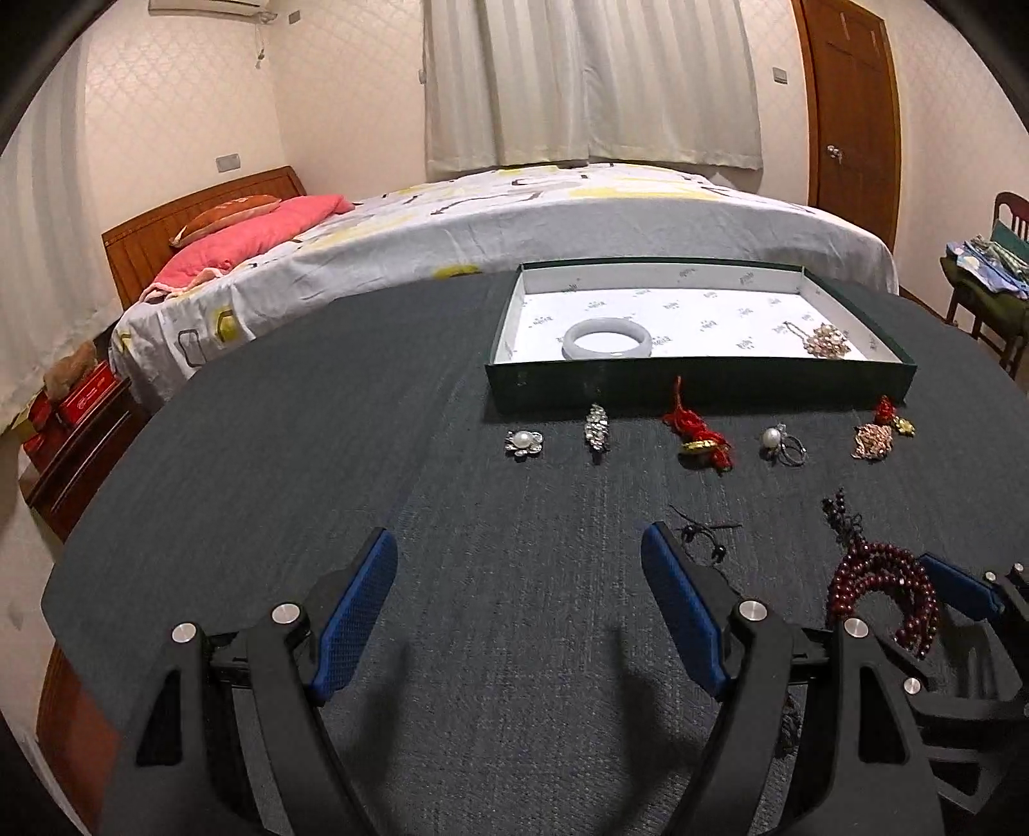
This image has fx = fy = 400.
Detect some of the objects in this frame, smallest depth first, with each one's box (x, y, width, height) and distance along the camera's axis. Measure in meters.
- silver pearl ring: [761, 424, 45, 43], 0.191 m
- red cord pendant: [662, 376, 71, 96], 0.199 m
- gold necklace: [783, 321, 68, 38], 0.247 m
- white jade bangle: [562, 318, 90, 42], 0.303 m
- pink pillow: [140, 195, 214, 105], 0.837 m

